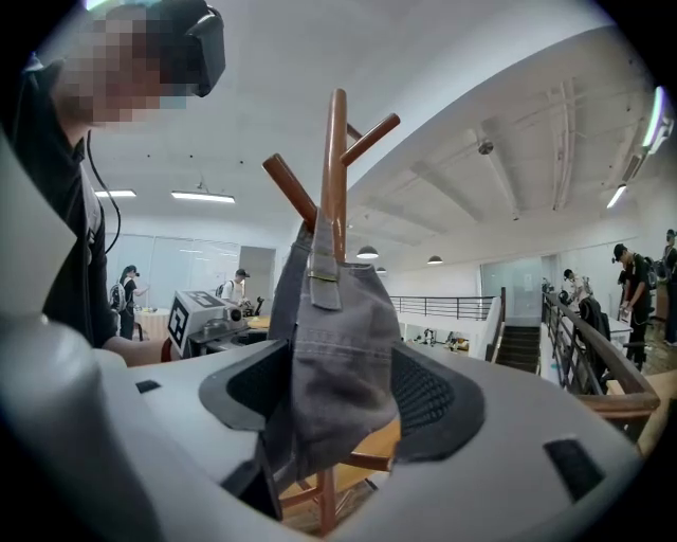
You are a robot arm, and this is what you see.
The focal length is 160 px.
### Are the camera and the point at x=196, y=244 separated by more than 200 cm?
yes

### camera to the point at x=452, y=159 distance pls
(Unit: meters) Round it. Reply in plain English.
The camera is separated from the point at x=452, y=159 by 2.09 m.

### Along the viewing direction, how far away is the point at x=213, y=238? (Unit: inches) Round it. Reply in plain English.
The distance between the lens and the point at x=213, y=238 is 120 in.

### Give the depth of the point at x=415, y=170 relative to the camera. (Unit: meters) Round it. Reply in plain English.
The z-distance from the camera to the point at x=415, y=170 is 2.59 m.

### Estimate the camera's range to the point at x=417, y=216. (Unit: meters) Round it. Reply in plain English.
Seen from the camera, the point at x=417, y=216 lies at a depth of 4.11 m.

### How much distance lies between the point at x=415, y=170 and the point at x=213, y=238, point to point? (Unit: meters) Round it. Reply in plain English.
The point at x=415, y=170 and the point at x=213, y=238 are 4.47 m apart.

